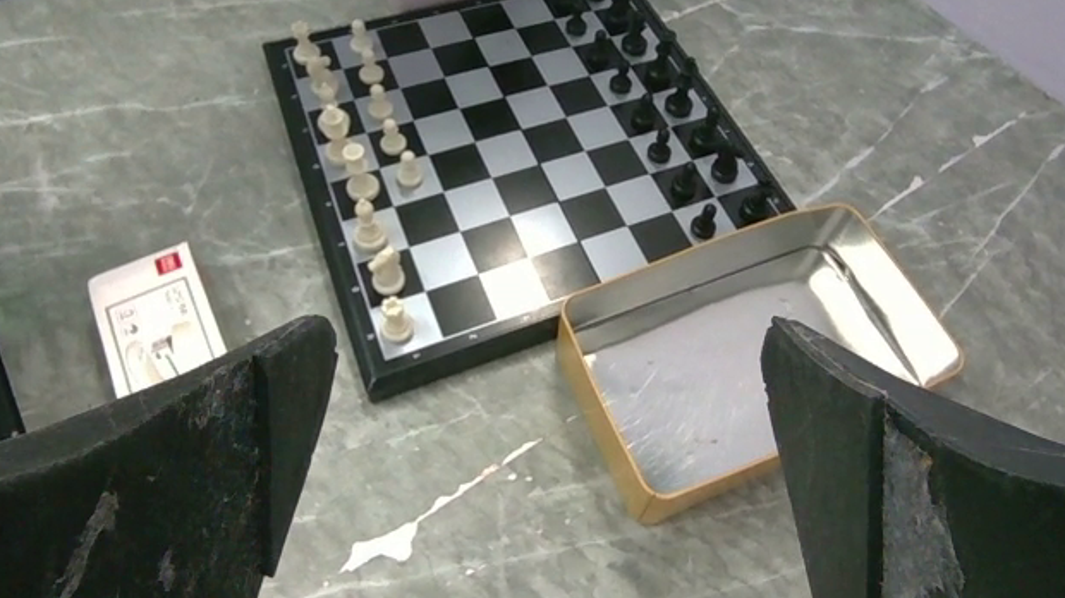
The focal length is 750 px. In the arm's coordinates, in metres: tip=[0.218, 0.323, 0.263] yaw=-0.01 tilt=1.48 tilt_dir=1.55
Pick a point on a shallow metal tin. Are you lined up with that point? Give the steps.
Shallow metal tin: at (660, 335)
Where the gripper would land if it went straight down: (520, 585)
Gap right in the image ≈ 0.075 m
Gap up in the image ≈ 0.135 m
Image right, in the arm's axes = (cos(yaw), sin(yaw)) = (cos(-0.01), sin(-0.01)) = (1.000, -0.010)
Image up, in the arm's axes = (-sin(yaw), cos(yaw)) = (0.010, 1.000)
Move = gap right × image right + gap up × image up = 0.075 × (1.000, -0.010) + 0.135 × (0.010, 1.000) = (0.076, 0.134) m
Target = tip + move = (0.218, 0.323) + (0.076, 0.134) = (0.294, 0.457) m
Length of the move = √(0.076² + 0.134²) = 0.154 m
Lined up (within 0.02 m)? 0.154 ≥ 0.02, so no
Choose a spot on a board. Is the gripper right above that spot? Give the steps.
Board: at (543, 210)
Where the gripper would land if it went straight down: (520, 585)
Gap right in the image ≈ 0.004 m
Gap up in the image ≈ 0.210 m
Image right, in the arm's axes = (cos(yaw), sin(yaw)) = (cos(-0.01), sin(-0.01)) = (1.000, -0.010)
Image up, in the arm's axes = (-sin(yaw), cos(yaw)) = (0.010, 1.000)
Move = gap right × image right + gap up × image up = 0.004 × (1.000, -0.010) + 0.210 × (0.010, 1.000) = (0.006, 0.210) m
Target = tip + move = (0.218, 0.323) + (0.006, 0.210) = (0.224, 0.533) m
Length of the move = √(0.006² + 0.210²) = 0.210 m
Lined up (within 0.02 m)? 0.210 ≥ 0.02, so no
